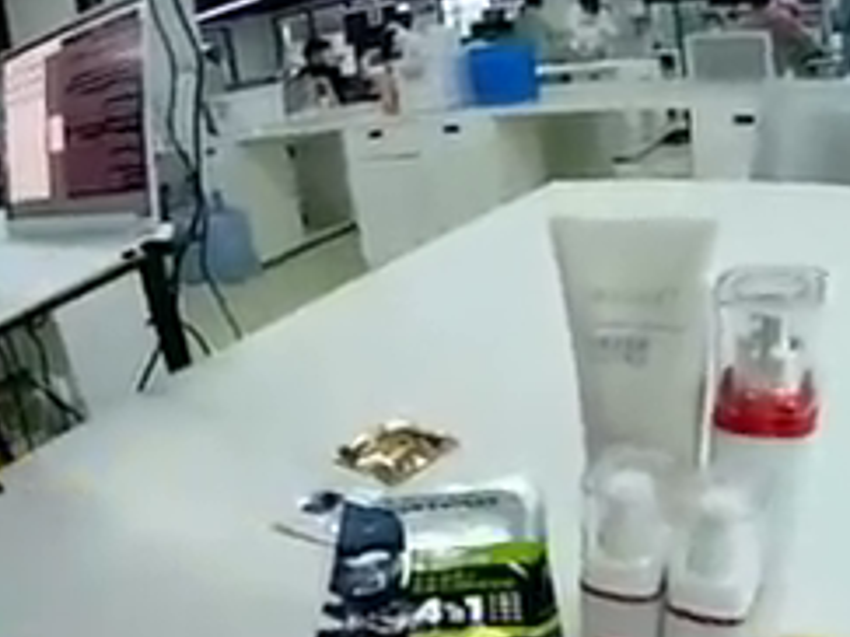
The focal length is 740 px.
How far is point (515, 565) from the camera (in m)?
0.357
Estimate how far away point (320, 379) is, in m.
0.633
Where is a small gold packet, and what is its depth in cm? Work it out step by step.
Pixel: (404, 449)
Edges: (357, 471), (438, 430)
Span in pixels = √((438 - 357)² + (471 - 430)²) = 91 px
Actual span ≈ 6.4 cm
Depth = focal length × actual span / span in pixels = 740 × 6.4 / 91 = 52.0 cm
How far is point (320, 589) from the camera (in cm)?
37.0
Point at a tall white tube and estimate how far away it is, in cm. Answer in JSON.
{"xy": [634, 362], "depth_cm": 25.1}
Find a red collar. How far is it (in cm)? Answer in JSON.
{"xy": [764, 397], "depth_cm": 22.3}
